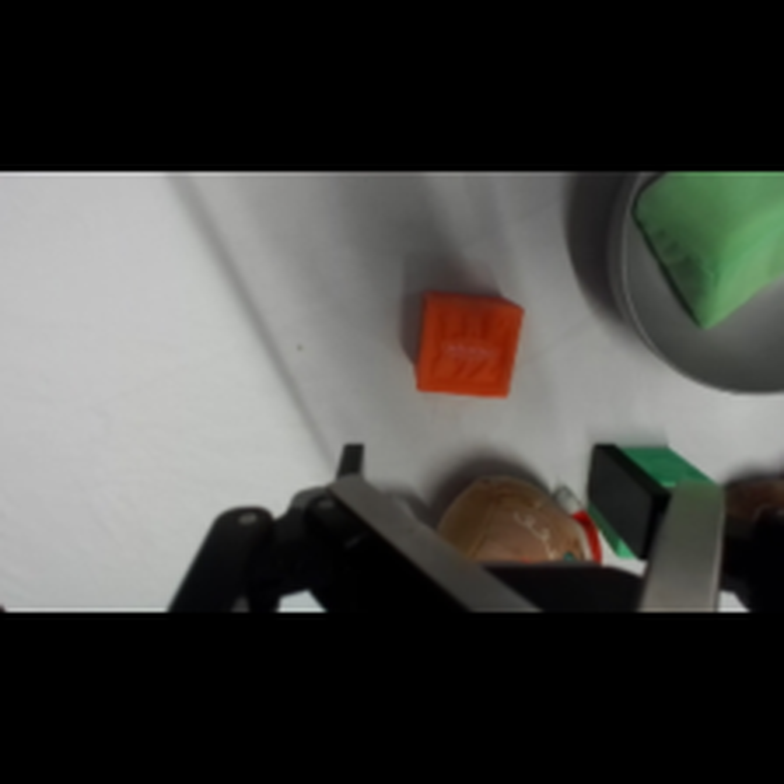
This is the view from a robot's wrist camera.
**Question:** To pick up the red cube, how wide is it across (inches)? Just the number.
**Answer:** 2.3

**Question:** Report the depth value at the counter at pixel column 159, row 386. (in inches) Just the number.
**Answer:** 12.4

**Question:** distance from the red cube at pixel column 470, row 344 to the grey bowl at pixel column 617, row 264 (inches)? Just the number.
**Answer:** 3.5

